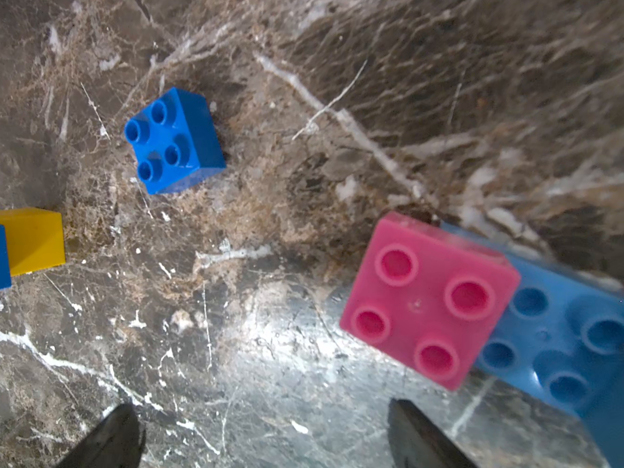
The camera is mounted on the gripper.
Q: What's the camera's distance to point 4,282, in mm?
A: 142 millimeters.
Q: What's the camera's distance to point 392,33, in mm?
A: 110 millimeters.
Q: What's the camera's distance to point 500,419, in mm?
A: 120 millimeters.
